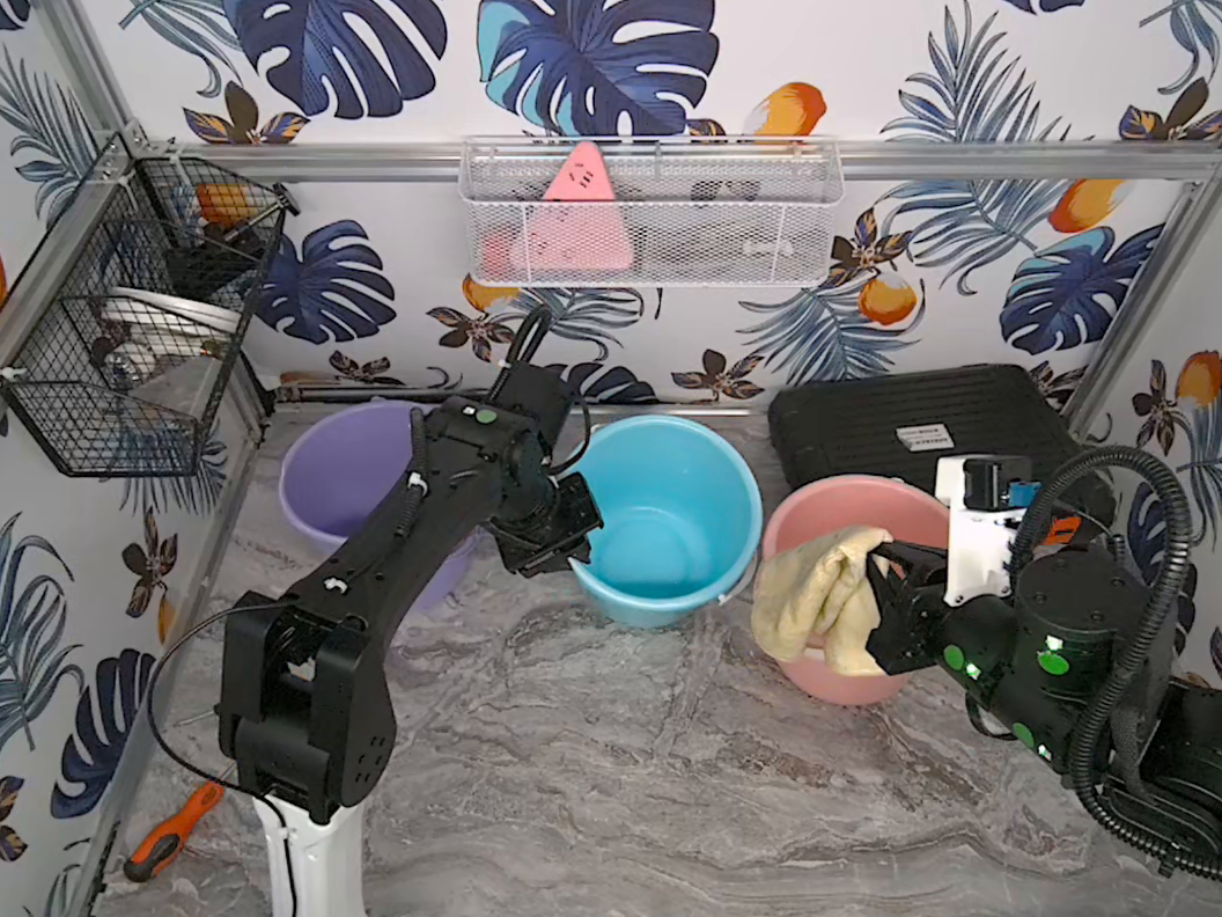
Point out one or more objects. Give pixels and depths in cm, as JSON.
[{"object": "pink triangular item", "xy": [575, 234], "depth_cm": 89.0}, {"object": "black wire basket", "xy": [110, 353], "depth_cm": 85.5}]
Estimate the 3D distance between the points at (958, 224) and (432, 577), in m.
0.790
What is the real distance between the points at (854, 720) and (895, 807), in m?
0.099
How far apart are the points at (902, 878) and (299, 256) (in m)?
0.984
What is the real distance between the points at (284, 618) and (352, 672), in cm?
6.2
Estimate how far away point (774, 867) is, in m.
0.853
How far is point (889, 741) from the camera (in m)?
0.935
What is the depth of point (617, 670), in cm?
98.7
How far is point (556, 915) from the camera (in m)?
0.823
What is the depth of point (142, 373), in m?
0.861
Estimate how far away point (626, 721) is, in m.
0.948
